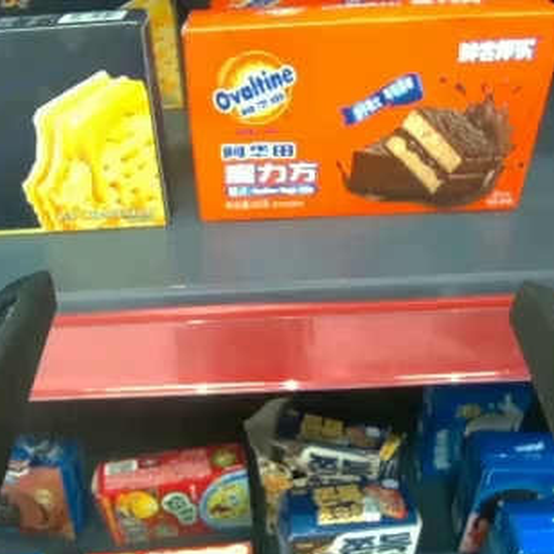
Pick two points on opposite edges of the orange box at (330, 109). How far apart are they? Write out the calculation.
True span ~ 16.5 cm
Edges: (188, 115), (544, 101)
Span in pixels = sqrt((544 - 188)**2 + (115 - 101)**2) = 356 px
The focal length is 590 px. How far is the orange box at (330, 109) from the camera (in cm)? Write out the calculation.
Distance from the camera = focal length * true span / span in pixels = 590 * 16.5 / 356 = 27.3 cm
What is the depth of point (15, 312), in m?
0.109
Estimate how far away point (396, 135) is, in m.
0.281
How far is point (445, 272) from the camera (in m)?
0.271
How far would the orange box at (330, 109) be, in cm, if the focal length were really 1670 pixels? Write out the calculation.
Distance from the camera = focal length * true span / span in pixels = 1670 * 16.5 / 356 = 77.4 cm
